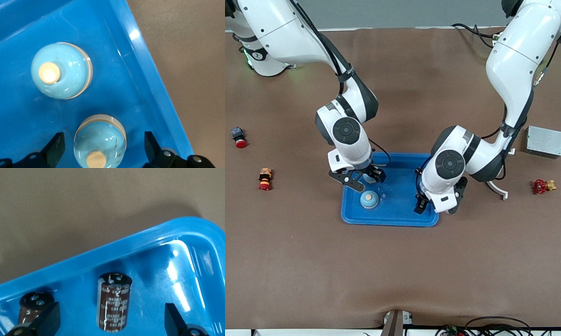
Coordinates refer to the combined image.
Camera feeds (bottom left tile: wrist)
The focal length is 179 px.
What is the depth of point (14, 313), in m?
0.181
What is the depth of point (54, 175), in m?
0.150
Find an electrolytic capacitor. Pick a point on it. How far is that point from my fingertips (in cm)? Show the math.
Where the fingertips would meet: at (112, 312), depth ~ 16.4 cm
Electrolytic capacitor: at (113, 300), depth ~ 14.6 cm
Ahead = object depth - fingertip depth = 14.6 - 16.4 = -1.8 cm
Right of the fingertips ~ 0.2 cm
Down from the fingertips ~ -1.7 cm
Total distance = sqrt(ahead**2 + right**2 + down**2) = sqrt((-1.8)**2 + 0.2**2 + (-1.7)**2) = 2.5 cm
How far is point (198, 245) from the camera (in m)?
0.148
